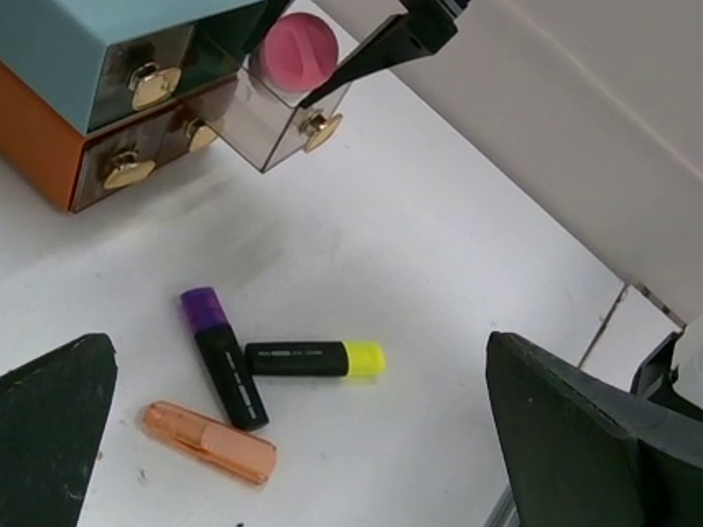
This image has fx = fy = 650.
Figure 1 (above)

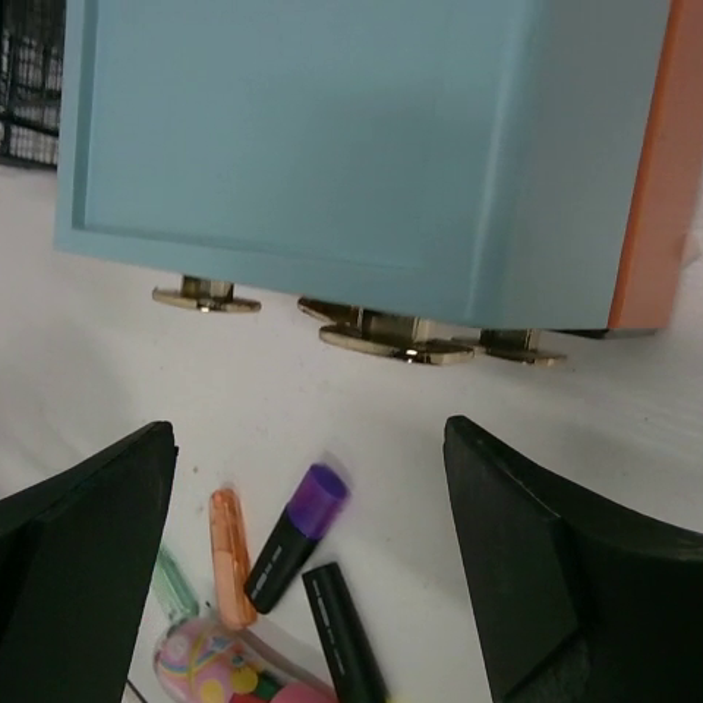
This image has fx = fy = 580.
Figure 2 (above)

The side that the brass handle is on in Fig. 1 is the left.
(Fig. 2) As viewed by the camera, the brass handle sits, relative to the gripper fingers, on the left.
